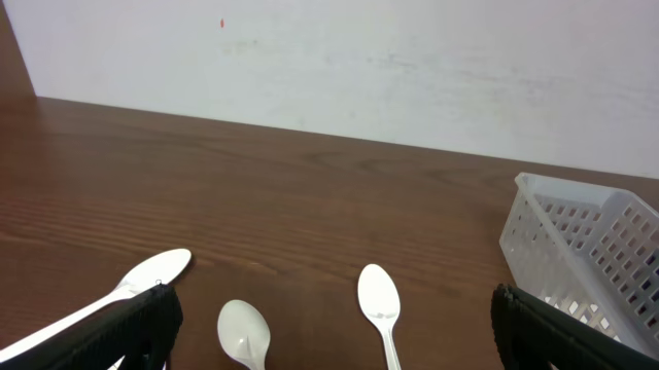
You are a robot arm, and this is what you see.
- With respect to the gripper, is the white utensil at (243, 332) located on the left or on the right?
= left
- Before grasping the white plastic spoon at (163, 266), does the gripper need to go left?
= yep
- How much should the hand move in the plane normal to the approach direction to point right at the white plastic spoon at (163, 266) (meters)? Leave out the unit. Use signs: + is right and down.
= [-0.150, 0.122]
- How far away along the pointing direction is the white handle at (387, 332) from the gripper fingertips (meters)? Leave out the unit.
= 0.124
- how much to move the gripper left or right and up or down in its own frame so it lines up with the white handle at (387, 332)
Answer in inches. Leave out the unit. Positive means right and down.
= [1.8, 6.3]
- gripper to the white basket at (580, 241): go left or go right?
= right
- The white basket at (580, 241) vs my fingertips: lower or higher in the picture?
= higher
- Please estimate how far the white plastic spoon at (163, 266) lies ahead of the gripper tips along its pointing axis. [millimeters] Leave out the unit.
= 162
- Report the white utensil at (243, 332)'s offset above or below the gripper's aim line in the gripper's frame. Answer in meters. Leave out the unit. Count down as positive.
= 0.144
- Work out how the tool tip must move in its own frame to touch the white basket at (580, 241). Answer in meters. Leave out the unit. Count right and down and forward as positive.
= [0.284, 0.152, 0.243]
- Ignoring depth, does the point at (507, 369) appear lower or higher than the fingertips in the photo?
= lower
